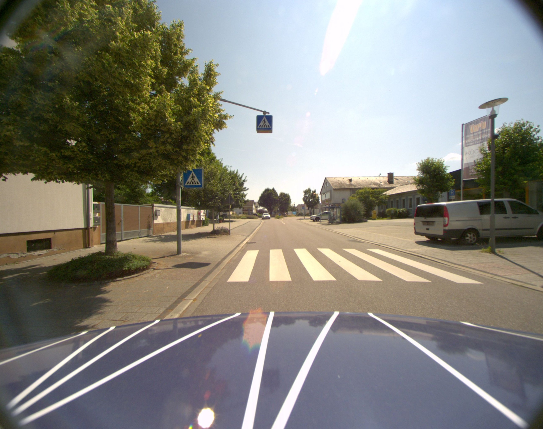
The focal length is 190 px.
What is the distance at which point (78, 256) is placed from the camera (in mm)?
6971

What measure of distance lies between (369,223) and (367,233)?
967 centimetres

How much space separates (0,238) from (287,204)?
64305 mm

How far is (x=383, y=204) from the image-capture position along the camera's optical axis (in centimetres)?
3228

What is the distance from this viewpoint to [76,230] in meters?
7.19

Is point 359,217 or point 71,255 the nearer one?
point 71,255

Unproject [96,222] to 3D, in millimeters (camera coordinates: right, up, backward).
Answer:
(-7467, -271, -8096)

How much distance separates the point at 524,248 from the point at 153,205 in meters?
19.5

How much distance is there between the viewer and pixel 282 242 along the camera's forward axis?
1088 cm

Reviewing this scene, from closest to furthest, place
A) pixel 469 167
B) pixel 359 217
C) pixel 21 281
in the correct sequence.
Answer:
pixel 21 281 < pixel 469 167 < pixel 359 217

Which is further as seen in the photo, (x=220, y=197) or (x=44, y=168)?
(x=220, y=197)

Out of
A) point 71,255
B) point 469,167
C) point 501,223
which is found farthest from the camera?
point 469,167

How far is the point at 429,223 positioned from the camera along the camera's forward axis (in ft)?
28.1

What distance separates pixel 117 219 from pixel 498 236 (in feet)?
55.5

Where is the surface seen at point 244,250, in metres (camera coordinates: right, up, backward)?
(-1.36, -1.64, -9.29)

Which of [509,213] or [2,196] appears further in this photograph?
[509,213]

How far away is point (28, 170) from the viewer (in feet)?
9.32

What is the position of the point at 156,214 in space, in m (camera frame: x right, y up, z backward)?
(-7.40, 0.13, -12.17)

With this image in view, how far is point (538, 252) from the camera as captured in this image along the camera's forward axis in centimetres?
674

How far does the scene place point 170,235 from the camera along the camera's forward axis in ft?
43.2

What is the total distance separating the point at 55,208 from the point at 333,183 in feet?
161

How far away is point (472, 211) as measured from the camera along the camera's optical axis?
783 centimetres

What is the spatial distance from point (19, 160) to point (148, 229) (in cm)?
966
